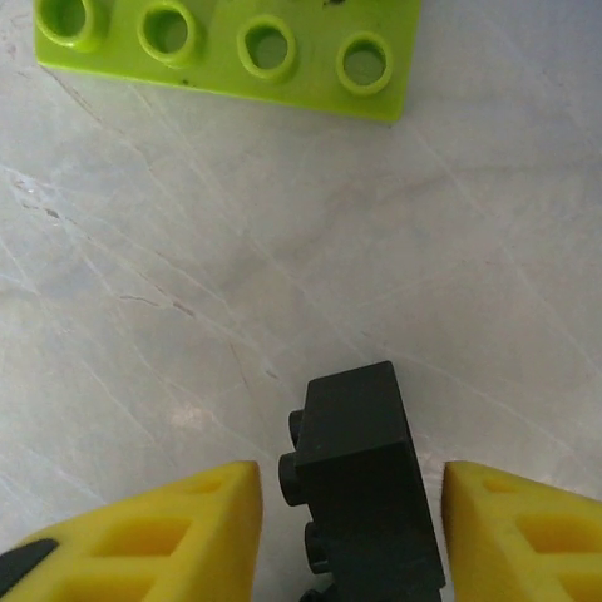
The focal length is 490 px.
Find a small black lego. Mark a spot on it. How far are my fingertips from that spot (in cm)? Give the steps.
Where the fingertips would meet: pixel (350, 489), depth ≈ 9.3 cm
Small black lego: pixel (360, 482), depth ≈ 8.0 cm
Forward = object depth − fingertip depth = 8.0 − 9.3 = -1.3 cm
Right of the fingertips ≈ 0.1 cm
Down from the fingertips ≈ -0.6 cm
Straight-line distance = √(forward² + right² + down²) = √((-1.3)² + 0.1² + (-0.6)²) = 1.4 cm
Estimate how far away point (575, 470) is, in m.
0.118
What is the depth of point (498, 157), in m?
0.097
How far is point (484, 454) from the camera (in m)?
0.116
